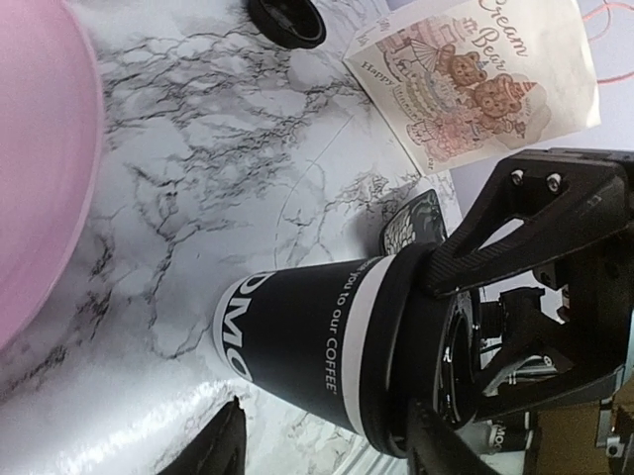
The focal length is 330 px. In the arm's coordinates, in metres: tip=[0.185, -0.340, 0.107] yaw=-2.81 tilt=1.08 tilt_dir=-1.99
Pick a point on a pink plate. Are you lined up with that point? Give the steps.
Pink plate: pixel (52, 106)
Where the gripper would land if it went straight down: (177, 381)
Offset right in the picture ~ -0.090 m
Offset up in the picture ~ 0.120 m
Picture right, in the arm's axes = (cos(yaw), sin(yaw)) = (cos(-2.81), sin(-2.81)) = (-0.946, -0.326)
Picture up, in the arm's axes = (-sin(yaw), cos(yaw)) = (0.326, -0.946)
Move = offset right * picture right + offset up * picture up = -0.090 * (-0.946, -0.326) + 0.120 * (0.326, -0.946) = (0.124, -0.084) m
Goal = tip + move = (0.185, -0.340) + (0.124, -0.084) = (0.309, -0.424) m
Distance to move = sqrt(0.124**2 + (-0.084)**2) = 0.150 m
Lined up (within 0.02 m)? 0.150 >= 0.02, so no
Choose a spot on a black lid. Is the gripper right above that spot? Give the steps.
Black lid: pixel (291, 15)
Where the gripper would land if it went straight down: (177, 381)
Offset right in the picture ~ 0.061 m
Offset up in the picture ~ 0.314 m
Picture right, in the arm's axes = (cos(yaw), sin(yaw)) = (cos(-2.81), sin(-2.81)) = (-0.946, -0.326)
Picture up, in the arm's axes = (-sin(yaw), cos(yaw)) = (0.326, -0.946)
Move = offset right * picture right + offset up * picture up = 0.061 * (-0.946, -0.326) + 0.314 * (0.326, -0.946) = (0.045, -0.317) m
Goal = tip + move = (0.185, -0.340) + (0.045, -0.317) = (0.230, -0.657) m
Distance to move = sqrt(0.045**2 + (-0.317)**2) = 0.320 m
Lined up (within 0.02 m)? 0.320 >= 0.02, so no
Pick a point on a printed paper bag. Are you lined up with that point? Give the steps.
Printed paper bag: pixel (487, 78)
Where the gripper would land if it went straight down: (177, 381)
Offset right in the picture ~ 0.241 m
Offset up in the picture ~ 0.294 m
Picture right, in the arm's axes = (cos(yaw), sin(yaw)) = (cos(-2.81), sin(-2.81)) = (-0.946, -0.326)
Picture up, in the arm's axes = (-sin(yaw), cos(yaw)) = (0.326, -0.946)
Move = offset right * picture right + offset up * picture up = 0.241 * (-0.946, -0.326) + 0.294 * (0.326, -0.946) = (-0.132, -0.357) m
Goal = tip + move = (0.185, -0.340) + (-0.132, -0.357) = (0.053, -0.697) m
Distance to move = sqrt((-0.132)**2 + (-0.357)**2) = 0.381 m
Lined up (within 0.02 m)? 0.381 >= 0.02, so no
